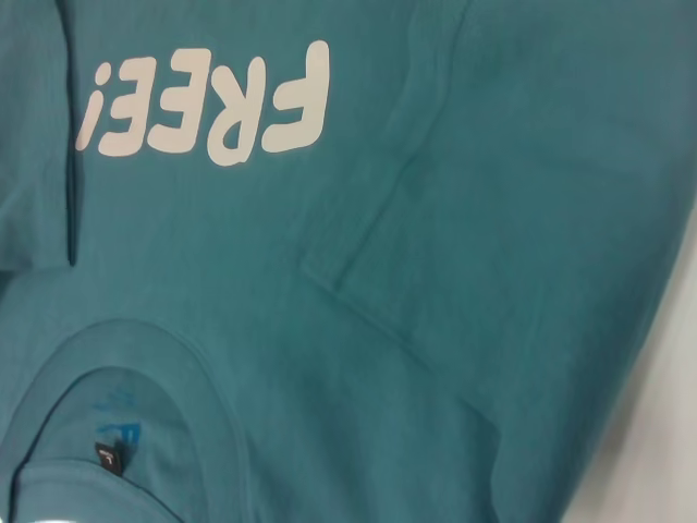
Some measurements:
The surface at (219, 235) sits 314mm from the camera.
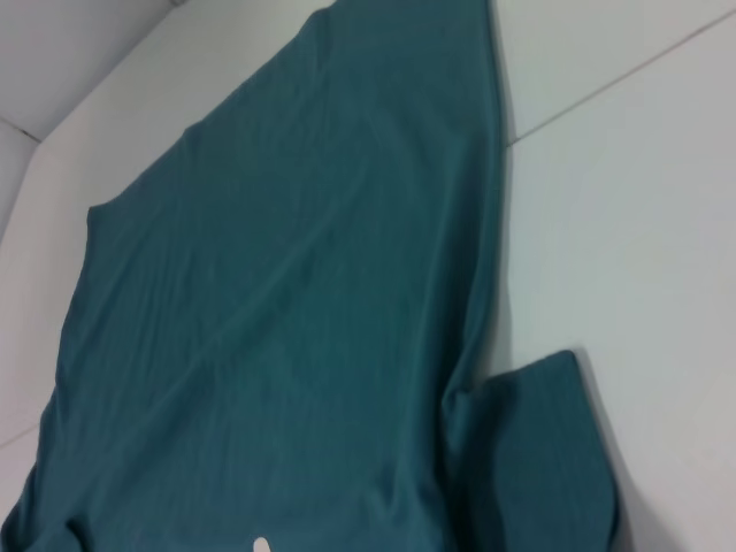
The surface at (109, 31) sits 1056mm from the camera.
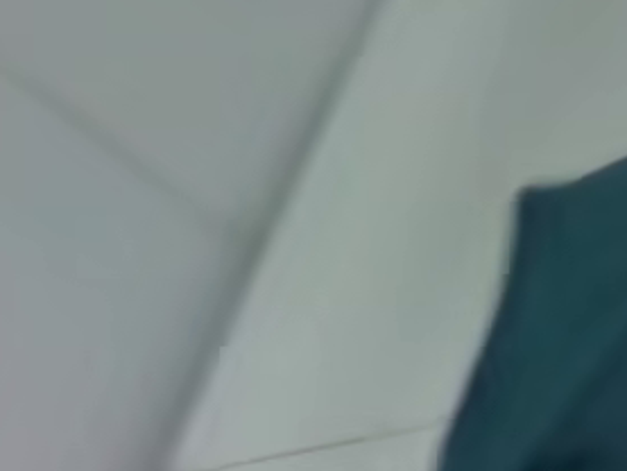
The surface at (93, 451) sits 1016mm from the camera.
